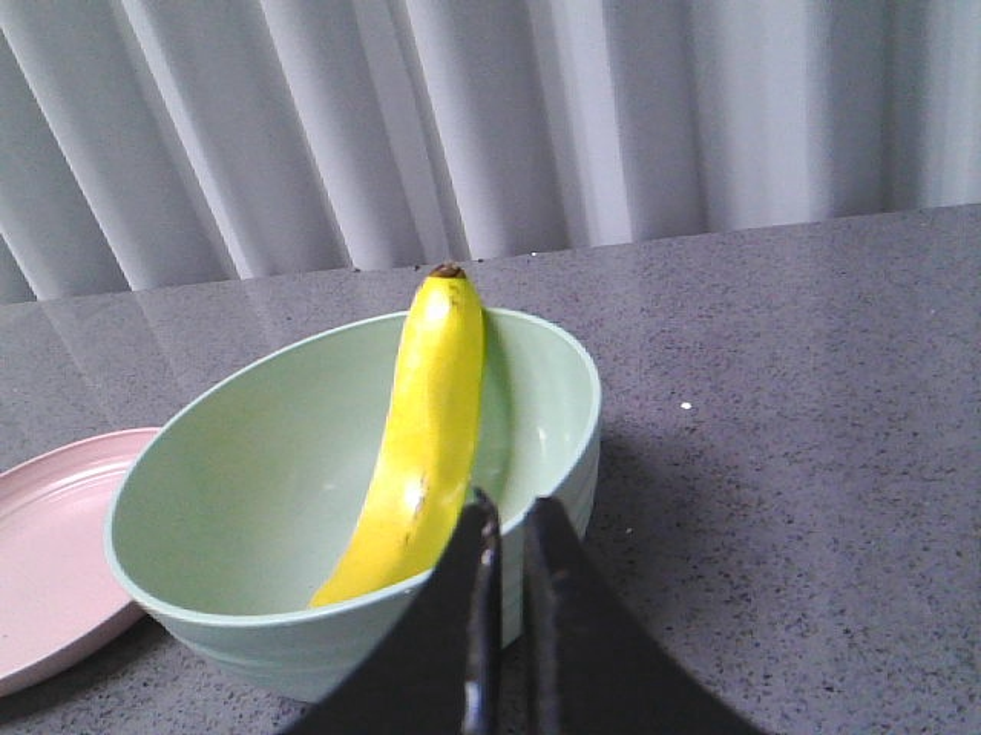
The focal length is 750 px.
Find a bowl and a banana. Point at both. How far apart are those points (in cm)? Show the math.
Bowl: pixel (233, 513), depth ≈ 35.0 cm
Banana: pixel (417, 490), depth ≈ 32.9 cm
Gap in the image plane ≈ 8.8 cm
Depth gap = 35.0 - 32.9 = 2.1 cm
Straight-line distance = √(gap in the image plane² + depth gap²) = √(8.8² + 2.1²) = 9.0 cm
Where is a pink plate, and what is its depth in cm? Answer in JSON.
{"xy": [63, 604], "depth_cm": 39.3}
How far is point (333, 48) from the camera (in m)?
0.646
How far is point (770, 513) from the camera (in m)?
0.342
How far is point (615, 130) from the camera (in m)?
0.618
